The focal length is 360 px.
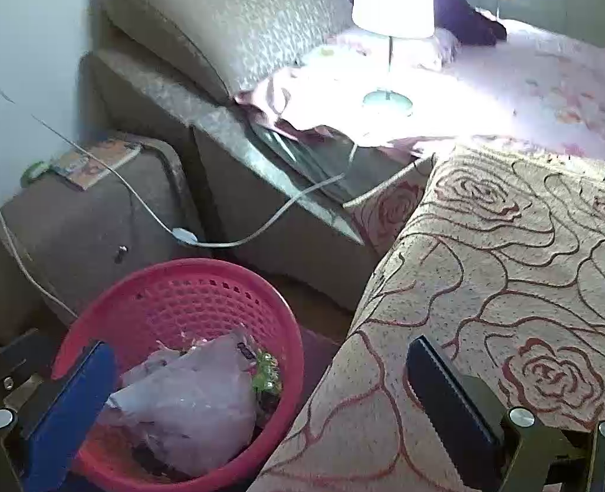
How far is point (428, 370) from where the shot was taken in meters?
0.098

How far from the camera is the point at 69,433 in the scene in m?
0.068

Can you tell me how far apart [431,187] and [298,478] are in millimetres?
223

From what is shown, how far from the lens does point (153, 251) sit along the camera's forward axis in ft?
2.765

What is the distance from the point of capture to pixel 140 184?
2.494ft

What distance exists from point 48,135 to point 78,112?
0.114 meters

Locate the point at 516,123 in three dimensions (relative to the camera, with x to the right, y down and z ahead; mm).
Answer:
(459, -253, 641)

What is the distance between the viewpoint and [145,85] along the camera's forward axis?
0.782m

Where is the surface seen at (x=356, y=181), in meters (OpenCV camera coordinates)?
(0.107, -0.126, 0.701)

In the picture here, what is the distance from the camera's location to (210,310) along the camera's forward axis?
1.110 feet

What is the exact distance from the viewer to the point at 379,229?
0.406 metres

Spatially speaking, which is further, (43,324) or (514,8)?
(514,8)

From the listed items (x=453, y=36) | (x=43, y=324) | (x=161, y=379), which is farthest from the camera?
(x=453, y=36)

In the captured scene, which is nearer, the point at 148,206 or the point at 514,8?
the point at 148,206

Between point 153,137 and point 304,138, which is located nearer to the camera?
point 304,138

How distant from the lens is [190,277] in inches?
12.65

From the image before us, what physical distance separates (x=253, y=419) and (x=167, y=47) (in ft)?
2.841

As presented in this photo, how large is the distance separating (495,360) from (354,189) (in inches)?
22.62

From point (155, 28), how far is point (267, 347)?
834 mm

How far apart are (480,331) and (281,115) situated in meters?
0.686

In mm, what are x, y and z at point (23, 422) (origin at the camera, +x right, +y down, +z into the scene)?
(-61, 41, 57)

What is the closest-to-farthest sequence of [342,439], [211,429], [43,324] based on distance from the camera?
[342,439] → [211,429] → [43,324]

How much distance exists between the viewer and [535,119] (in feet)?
2.135
